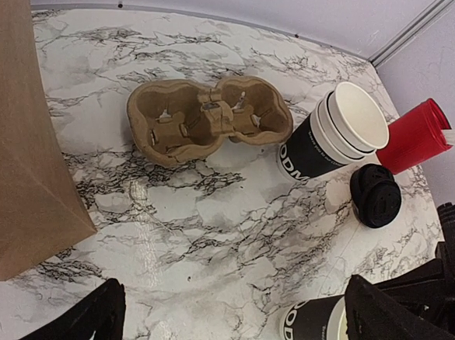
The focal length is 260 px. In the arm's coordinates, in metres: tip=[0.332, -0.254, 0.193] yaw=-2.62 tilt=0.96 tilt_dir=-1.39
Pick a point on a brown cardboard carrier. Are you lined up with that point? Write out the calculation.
Brown cardboard carrier: pixel (181, 119)
Where the gripper would land if it went straight down: (159, 282)
Offset right in the picture: about 0.012 m
Offset up in the picture: about 0.200 m
Picture right, in the arm's axes = (cos(yaw), sin(yaw)) = (cos(-2.62), sin(-2.62)) = (-0.867, -0.498)
Picture up, in the arm's axes = (-sin(yaw), cos(yaw)) = (0.498, -0.867)
Move = offset right * picture right + offset up * picture up = 0.012 * (-0.867, -0.498) + 0.200 * (0.498, -0.867) = (0.089, -0.179) m
New position = tip + move = (0.332, -0.254) + (0.089, -0.179) = (0.421, -0.433) m
Distance to move = sqrt(0.089^2 + (-0.179)^2) = 0.200 m
Lined up (within 0.02 m)? 0.200 >= 0.02, so no
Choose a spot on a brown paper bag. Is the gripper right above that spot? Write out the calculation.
Brown paper bag: pixel (33, 213)
Where the gripper would land if it went straight down: (159, 282)
Offset right in the picture: about -0.091 m
Offset up in the picture: about 0.028 m
Picture right, in the arm's axes = (cos(yaw), sin(yaw)) = (cos(-2.62), sin(-2.62)) = (-0.867, -0.498)
Picture up, in the arm's axes = (-sin(yaw), cos(yaw)) = (0.498, -0.867)
Move = offset right * picture right + offset up * picture up = -0.091 * (-0.867, -0.498) + 0.028 * (0.498, -0.867) = (0.093, 0.021) m
New position = tip + move = (0.332, -0.254) + (0.093, 0.021) = (0.425, -0.233) m
Distance to move = sqrt(0.093^2 + 0.021^2) = 0.095 m
Lined up (within 0.02 m)? 0.095 >= 0.02, so no
